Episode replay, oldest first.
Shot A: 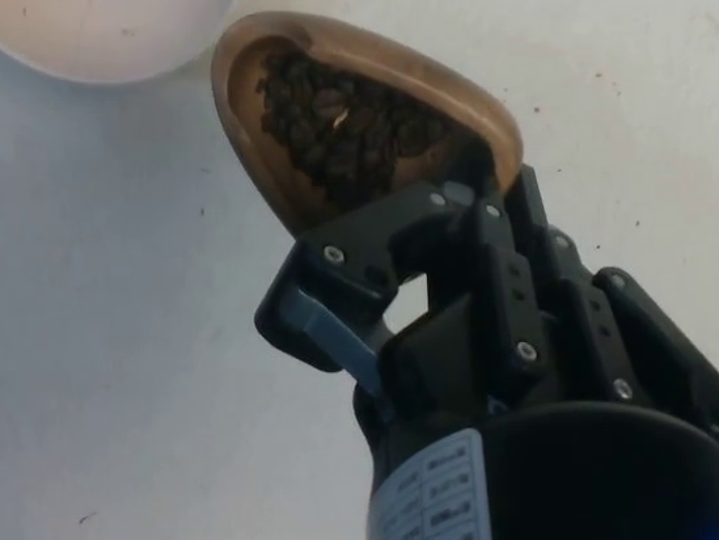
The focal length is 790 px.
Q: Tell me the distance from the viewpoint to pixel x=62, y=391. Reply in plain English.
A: Along the camera's viewing axis, pixel x=62, y=391 is 49.1 centimeters out.
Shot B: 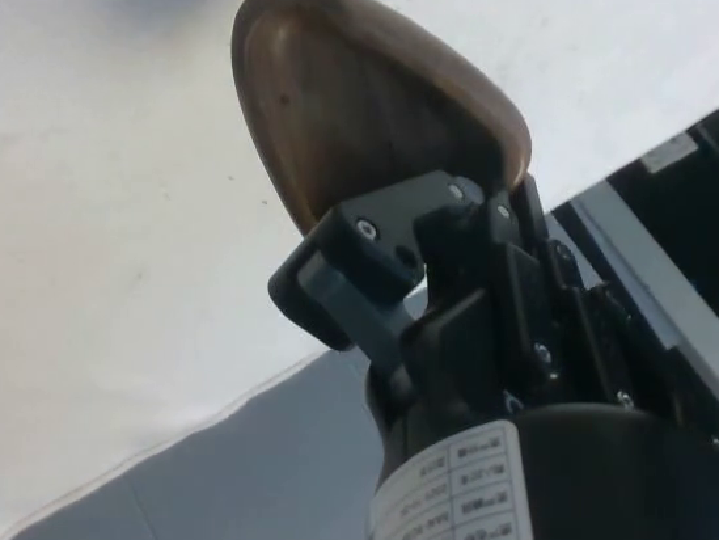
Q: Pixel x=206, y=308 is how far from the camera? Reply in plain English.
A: The scene depth at pixel x=206, y=308 is 47.2 centimeters.
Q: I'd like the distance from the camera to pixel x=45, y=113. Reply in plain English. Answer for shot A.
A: The distance between the camera and pixel x=45, y=113 comes out to 40.2 centimeters.
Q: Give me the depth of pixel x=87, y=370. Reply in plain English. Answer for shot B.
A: Pixel x=87, y=370 has a depth from the camera of 46.1 centimeters.
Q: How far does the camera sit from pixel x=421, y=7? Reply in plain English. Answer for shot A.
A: The distance from the camera to pixel x=421, y=7 is 40.0 centimeters.
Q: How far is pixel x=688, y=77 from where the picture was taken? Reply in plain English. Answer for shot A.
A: The depth of pixel x=688, y=77 is 44.1 centimeters.
